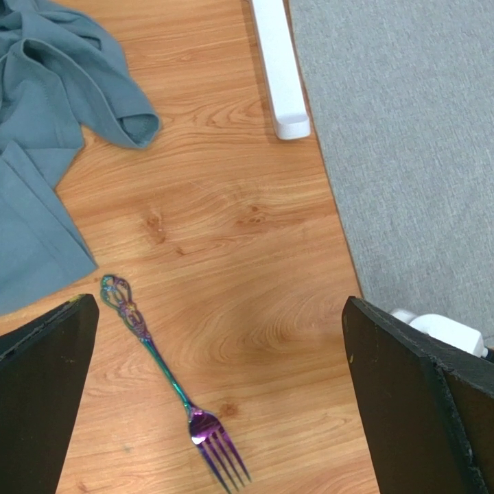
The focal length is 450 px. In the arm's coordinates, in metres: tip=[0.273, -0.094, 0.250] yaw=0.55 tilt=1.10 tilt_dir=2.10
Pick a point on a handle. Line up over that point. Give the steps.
Handle: at (116, 292)
Where the gripper would land: (204, 336)
Offset right in the image ≈ -0.077 m
Offset up in the image ≈ 0.035 m
Image right, in the arm's axes = (cos(yaw), sin(yaw)) = (cos(0.55), sin(0.55)) = (0.853, 0.523)
Image up, in the arm's axes = (-sin(yaw), cos(yaw)) = (-0.523, 0.853)
Move = offset right × image right + offset up × image up = -0.077 × (0.853, 0.523) + 0.035 × (-0.523, 0.853) = (-0.084, -0.010) m
New position = tip + move = (0.273, -0.094) + (-0.084, -0.010) = (0.189, -0.104) m
Length of the move = √((-0.084)² + (-0.010)²) = 0.085 m
Lined up to begin with (within 0.02 m)? 0.085 ≥ 0.02, so no
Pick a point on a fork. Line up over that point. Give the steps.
Fork: at (213, 443)
Where the gripper would land: (204, 336)
Offset right in the image ≈ 0.010 m
Offset up in the image ≈ -0.087 m
Image right, in the arm's axes = (cos(yaw), sin(yaw)) = (cos(0.55), sin(0.55)) = (0.853, 0.523)
Image up, in the arm's axes = (-sin(yaw), cos(yaw)) = (-0.523, 0.853)
Move = offset right × image right + offset up × image up = 0.010 × (0.853, 0.523) + (-0.087) × (-0.523, 0.853) = (0.054, -0.069) m
New position = tip + move = (0.273, -0.094) + (0.054, -0.069) = (0.327, -0.163) m
Length of the move = √(0.054² + (-0.069)²) = 0.088 m
Lined up to begin with (within 0.02 m)? 0.088 ≥ 0.02, so no
